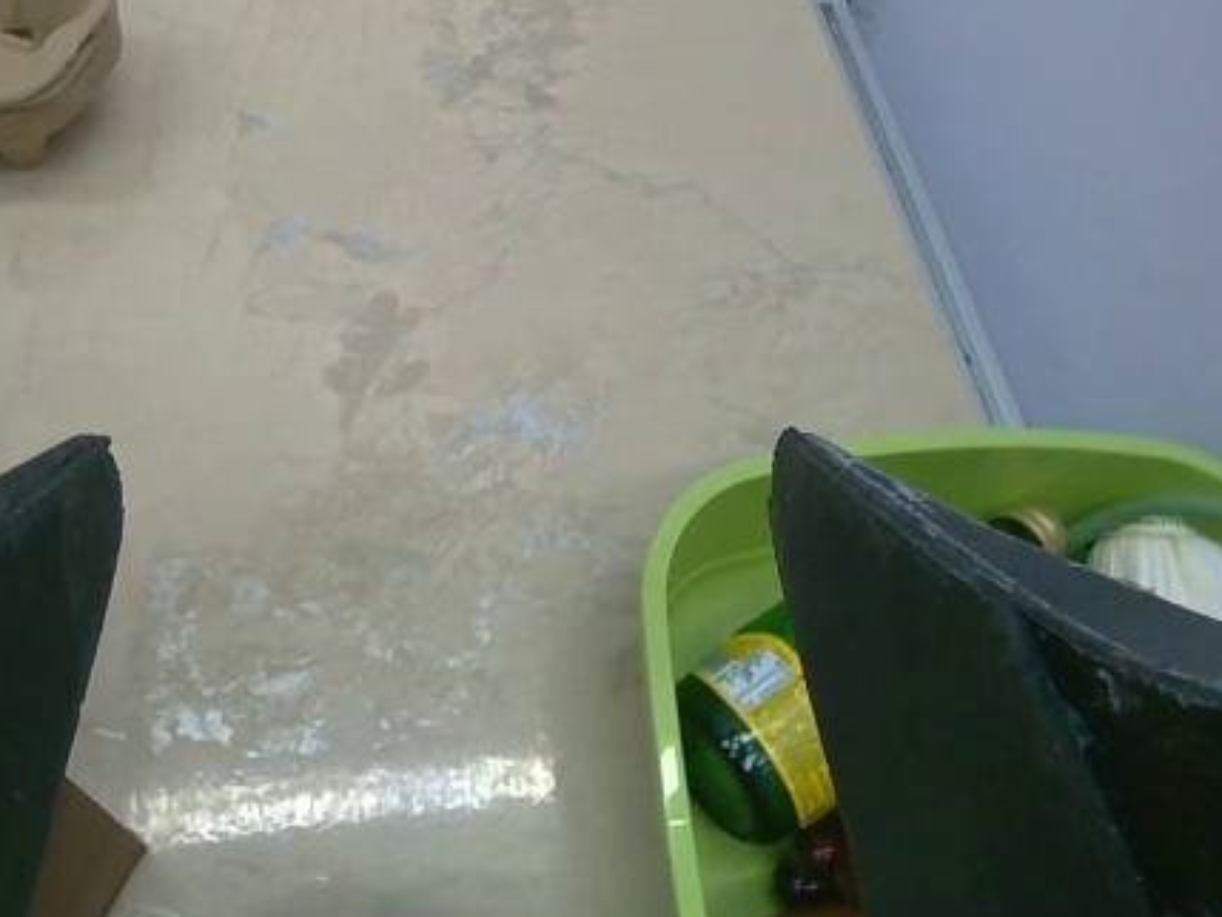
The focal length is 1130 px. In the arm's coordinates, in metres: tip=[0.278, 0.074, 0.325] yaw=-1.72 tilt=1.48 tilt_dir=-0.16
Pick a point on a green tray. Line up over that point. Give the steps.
Green tray: pixel (710, 576)
Where the gripper would land: (371, 855)
Offset right in the image ≈ 0.134 m
Offset up in the image ≈ 0.104 m
Image right, in the arm's axes = (cos(yaw), sin(yaw)) = (cos(-1.72), sin(-1.72)) = (-0.149, -0.989)
Image up, in the arm's axes = (-sin(yaw), cos(yaw)) = (0.989, -0.149)
Move = offset right × image right + offset up × image up = 0.134 × (-0.149, -0.989) + 0.104 × (0.989, -0.149) = (0.083, -0.148) m
Goal = tip + move = (0.278, 0.074) + (0.083, -0.148) = (0.361, -0.074) m
Distance to move = √(0.083² + (-0.148)²) = 0.170 m
Lined up before moving (within 0.02 m)? 0.170 ≥ 0.02, so no
